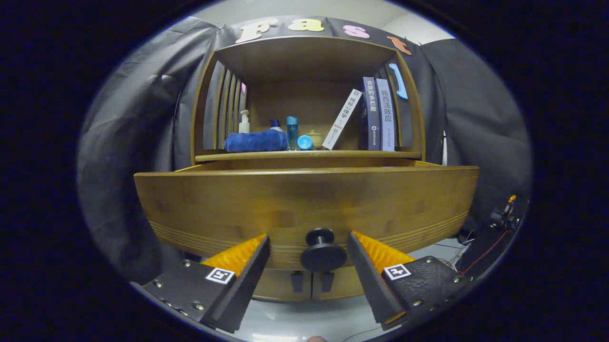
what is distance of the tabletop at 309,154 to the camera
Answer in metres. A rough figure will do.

Roughly 0.29m from the viewpoint.

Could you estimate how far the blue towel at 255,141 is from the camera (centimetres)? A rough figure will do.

The depth is 38cm.

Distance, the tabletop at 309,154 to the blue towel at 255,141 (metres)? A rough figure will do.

roughly 0.17m

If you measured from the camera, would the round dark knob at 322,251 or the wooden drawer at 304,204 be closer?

The round dark knob sits closer.

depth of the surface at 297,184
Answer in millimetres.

Maybe 129mm.

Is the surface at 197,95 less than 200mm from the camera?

no

